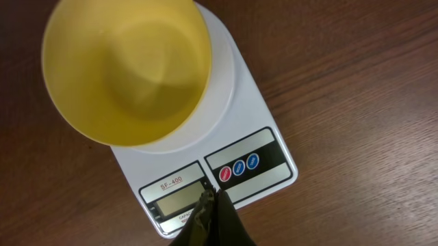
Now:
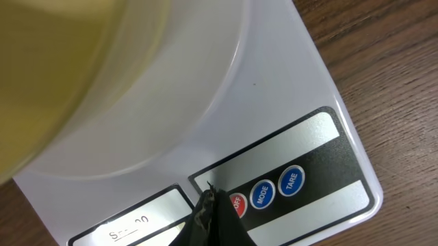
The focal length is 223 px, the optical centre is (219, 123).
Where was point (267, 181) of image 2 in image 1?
[241, 160]
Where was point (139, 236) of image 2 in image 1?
[176, 188]
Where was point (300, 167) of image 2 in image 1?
[256, 154]
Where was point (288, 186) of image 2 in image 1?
[251, 163]
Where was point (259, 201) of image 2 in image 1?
[237, 171]
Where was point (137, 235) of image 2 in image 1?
[174, 187]
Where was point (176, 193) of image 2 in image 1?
[197, 165]
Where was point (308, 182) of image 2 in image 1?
[260, 162]
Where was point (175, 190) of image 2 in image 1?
[196, 163]
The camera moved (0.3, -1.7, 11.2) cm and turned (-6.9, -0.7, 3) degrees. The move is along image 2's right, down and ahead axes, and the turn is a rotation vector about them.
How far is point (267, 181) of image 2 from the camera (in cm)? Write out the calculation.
Match in image 1: (241, 160)
Lens distortion: small
Without the rotation = (241, 160) rotated by (6.9, 0.7, -3) degrees = (245, 132)
Parallax in y = 132 - 181 = -49 px
Pixels from centre = 132 - 123 = 9 px
Depth = (focal length * move down - pixels from centre * move ahead) / parallax = (223 * (-1.7) - 9 * 11.2) / (-49) = (-379.1 - 100.8) / (-49) = -479.9 / (-49) = 9.8 cm
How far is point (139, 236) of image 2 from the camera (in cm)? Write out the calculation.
Match in image 1: (176, 188)
Lens distortion: small
Without the rotation = (176, 188) rotated by (6.9, 0.7, -3) degrees = (183, 162)
Parallax in y = 162 - 236 = -74 px
Pixels from centre = 162 - 123 = 39 px
Depth = (focal length * move down - pixels from centre * move ahead) / parallax = (223 * (-1.7) - 39 * 11.2) / (-74) = (-379.1 - 436.8) / (-74) = -815.9 / (-74) = 11.0 cm
